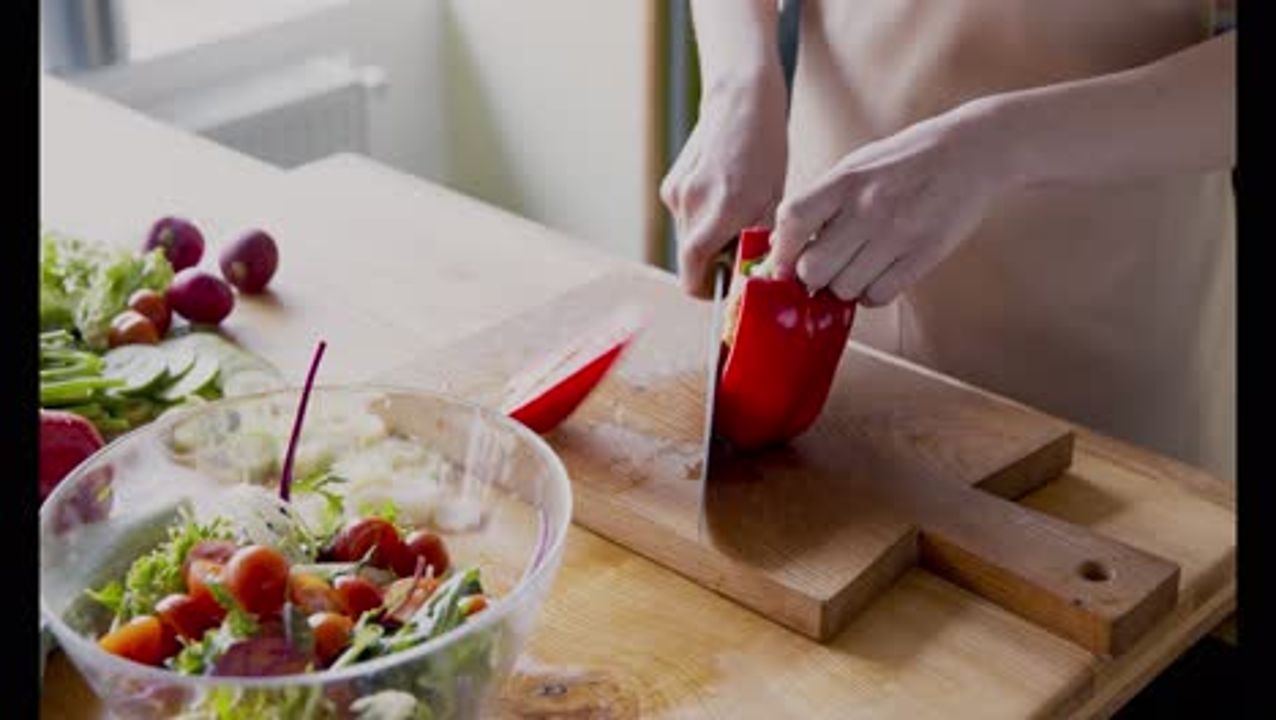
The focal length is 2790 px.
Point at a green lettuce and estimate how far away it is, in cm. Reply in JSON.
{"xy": [94, 285], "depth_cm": 186.3}
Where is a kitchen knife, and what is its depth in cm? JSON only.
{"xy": [712, 375], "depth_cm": 164.5}
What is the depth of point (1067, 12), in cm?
184.0
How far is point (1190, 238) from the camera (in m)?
1.93
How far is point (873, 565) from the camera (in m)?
1.59
